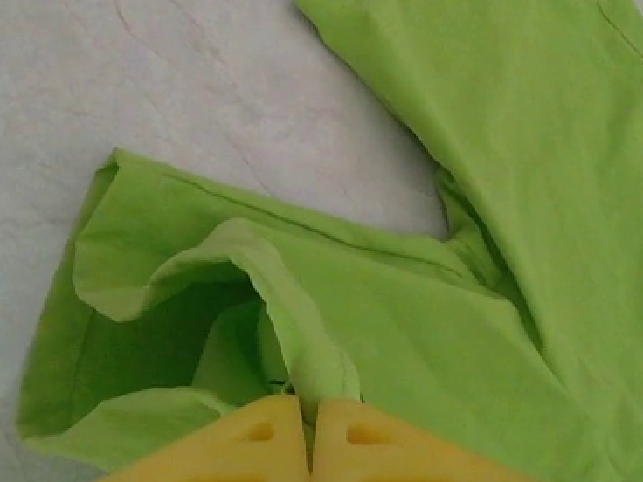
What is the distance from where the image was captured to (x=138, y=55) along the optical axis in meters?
0.311

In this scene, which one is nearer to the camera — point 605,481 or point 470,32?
point 605,481

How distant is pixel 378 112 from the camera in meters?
0.374

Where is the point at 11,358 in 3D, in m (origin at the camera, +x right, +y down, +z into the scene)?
(-0.114, 0.043, 0.254)

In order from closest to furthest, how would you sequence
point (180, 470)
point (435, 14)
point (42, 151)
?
point (180, 470) < point (42, 151) < point (435, 14)

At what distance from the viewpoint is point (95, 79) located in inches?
11.72

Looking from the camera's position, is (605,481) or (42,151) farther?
(605,481)

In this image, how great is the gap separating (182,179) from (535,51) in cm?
26.6

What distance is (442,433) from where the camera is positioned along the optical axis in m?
0.319

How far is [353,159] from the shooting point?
357 mm

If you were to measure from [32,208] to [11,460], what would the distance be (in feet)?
0.307

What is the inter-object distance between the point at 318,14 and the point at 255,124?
0.250 ft

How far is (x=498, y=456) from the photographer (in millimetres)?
332

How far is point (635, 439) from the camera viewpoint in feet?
1.228

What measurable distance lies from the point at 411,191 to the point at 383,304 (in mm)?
83

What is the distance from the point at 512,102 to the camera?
1.339 feet

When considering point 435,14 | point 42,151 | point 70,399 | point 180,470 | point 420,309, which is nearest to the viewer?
point 180,470

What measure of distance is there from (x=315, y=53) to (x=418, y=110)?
6.3 cm

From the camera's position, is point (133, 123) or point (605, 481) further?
point (605, 481)

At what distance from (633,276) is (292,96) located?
23.8 cm

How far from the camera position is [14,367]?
254 millimetres

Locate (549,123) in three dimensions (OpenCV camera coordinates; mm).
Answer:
(142, -74, 426)

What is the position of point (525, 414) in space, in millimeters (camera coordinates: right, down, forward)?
(98, 83, 340)
